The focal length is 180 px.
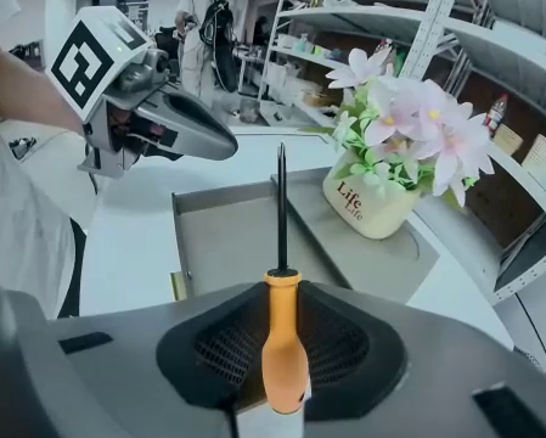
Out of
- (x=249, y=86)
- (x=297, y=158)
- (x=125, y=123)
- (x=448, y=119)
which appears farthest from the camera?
(x=249, y=86)

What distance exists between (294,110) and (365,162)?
6.798 feet

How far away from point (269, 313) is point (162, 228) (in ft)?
0.656

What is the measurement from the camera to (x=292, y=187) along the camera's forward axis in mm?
259

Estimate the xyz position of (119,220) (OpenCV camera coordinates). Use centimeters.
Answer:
(-21.8, 0.9, 22.3)

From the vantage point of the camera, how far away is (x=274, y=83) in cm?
179.9

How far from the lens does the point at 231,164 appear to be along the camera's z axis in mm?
353

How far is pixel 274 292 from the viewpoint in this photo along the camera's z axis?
0.106 meters

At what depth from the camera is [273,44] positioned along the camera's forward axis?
67.17 inches

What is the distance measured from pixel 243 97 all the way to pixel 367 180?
9.730 feet

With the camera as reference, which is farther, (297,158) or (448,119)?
(297,158)

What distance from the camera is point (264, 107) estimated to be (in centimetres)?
210.2

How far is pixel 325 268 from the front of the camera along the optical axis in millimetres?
236

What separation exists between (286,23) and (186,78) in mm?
1505

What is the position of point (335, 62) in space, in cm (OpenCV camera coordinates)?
(43.4, -109.5, 97.9)

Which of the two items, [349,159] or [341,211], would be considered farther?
[341,211]

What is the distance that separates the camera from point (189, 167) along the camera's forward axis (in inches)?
12.74

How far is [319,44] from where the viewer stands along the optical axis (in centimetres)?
170.1

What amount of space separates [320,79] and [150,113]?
2.473 metres

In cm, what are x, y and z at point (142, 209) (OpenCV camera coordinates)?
(-19.3, -0.9, 24.4)

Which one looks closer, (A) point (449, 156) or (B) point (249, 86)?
(A) point (449, 156)

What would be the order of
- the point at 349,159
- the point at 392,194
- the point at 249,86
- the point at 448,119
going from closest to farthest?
1. the point at 448,119
2. the point at 392,194
3. the point at 349,159
4. the point at 249,86

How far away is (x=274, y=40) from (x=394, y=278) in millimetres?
2703
